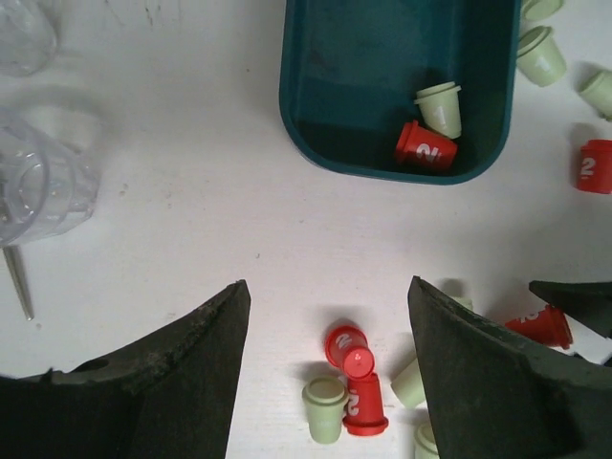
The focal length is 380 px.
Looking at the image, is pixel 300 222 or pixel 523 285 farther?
pixel 523 285

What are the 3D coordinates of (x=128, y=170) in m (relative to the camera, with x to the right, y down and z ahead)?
(-0.141, -0.048, 0.295)

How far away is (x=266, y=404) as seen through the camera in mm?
309

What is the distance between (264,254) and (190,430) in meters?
0.221

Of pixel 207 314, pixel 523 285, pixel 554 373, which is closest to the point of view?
pixel 554 373

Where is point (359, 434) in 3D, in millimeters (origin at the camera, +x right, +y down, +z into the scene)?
(41, 157, 287)

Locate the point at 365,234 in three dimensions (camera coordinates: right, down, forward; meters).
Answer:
(0.050, 0.003, 0.318)

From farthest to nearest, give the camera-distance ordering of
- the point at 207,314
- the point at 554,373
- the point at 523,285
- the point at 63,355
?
the point at 523,285 → the point at 63,355 → the point at 207,314 → the point at 554,373

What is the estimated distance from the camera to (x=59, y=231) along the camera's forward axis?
10.81 inches

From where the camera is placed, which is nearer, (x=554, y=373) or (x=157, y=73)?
(x=554, y=373)

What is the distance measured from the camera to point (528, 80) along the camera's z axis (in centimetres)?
33.7

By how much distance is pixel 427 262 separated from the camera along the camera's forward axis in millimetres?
325

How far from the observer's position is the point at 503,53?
10.51 inches

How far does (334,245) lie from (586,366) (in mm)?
248

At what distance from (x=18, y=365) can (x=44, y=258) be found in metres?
0.085

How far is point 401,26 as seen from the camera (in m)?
0.318

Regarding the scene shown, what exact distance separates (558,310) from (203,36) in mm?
358

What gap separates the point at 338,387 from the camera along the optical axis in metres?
0.295

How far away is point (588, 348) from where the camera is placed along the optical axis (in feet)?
1.133

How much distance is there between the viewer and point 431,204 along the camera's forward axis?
1.068 ft

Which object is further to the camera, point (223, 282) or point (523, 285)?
point (523, 285)

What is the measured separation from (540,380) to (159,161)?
292mm
